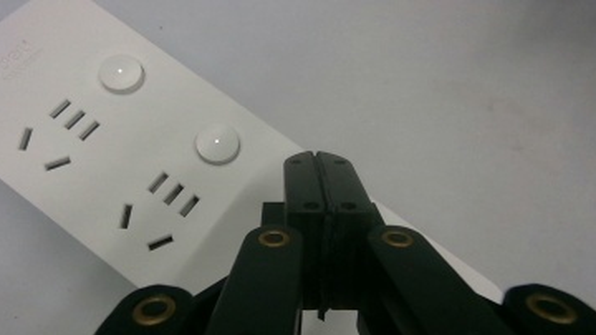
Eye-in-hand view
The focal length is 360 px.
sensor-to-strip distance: 12 cm.
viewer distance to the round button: 12 cm.
